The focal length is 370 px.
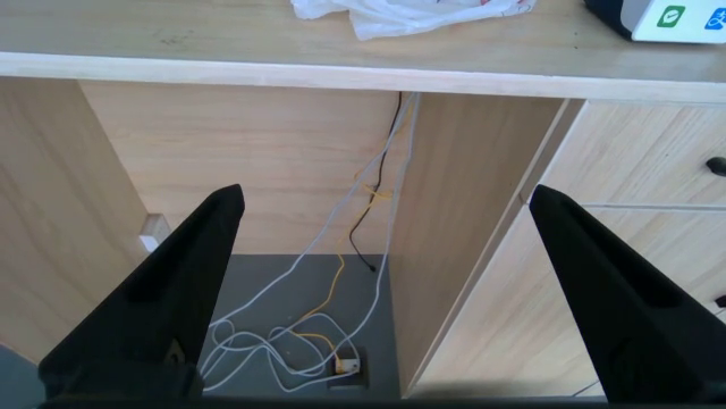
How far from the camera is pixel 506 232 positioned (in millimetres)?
436

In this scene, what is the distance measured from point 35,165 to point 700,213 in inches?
40.87

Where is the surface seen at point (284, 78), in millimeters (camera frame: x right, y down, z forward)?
(-55, -93, 268)

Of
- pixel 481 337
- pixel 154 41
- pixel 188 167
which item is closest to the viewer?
pixel 154 41

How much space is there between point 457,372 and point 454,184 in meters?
0.431

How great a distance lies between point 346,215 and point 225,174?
36.8 centimetres

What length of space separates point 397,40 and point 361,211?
85.1 centimetres

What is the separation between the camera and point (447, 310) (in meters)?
0.642

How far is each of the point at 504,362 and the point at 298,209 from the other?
0.676m

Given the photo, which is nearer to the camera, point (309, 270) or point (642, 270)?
point (642, 270)

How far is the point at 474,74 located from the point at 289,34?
0.492 ft

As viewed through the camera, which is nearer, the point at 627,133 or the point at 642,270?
the point at 642,270

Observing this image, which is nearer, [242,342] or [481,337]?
[481,337]

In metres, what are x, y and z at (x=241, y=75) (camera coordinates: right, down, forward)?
(-0.085, -0.095, 0.265)

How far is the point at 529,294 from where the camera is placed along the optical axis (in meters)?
0.551

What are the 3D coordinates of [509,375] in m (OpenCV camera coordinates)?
(0.329, 0.368, 0.835)

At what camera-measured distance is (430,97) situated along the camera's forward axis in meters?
0.757

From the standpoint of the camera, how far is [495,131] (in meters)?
0.471

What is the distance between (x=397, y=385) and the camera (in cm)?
105.6

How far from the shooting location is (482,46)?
1.017ft

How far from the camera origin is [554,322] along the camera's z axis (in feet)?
2.065

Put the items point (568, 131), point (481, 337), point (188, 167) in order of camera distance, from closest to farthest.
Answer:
point (568, 131), point (481, 337), point (188, 167)

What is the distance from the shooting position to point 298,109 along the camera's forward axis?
878 mm
